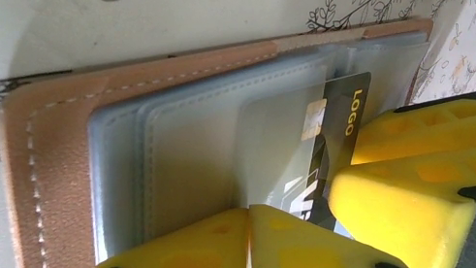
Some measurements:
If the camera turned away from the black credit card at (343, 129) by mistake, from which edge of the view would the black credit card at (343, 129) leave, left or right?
right
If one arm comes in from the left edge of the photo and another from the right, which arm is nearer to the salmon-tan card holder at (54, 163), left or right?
left
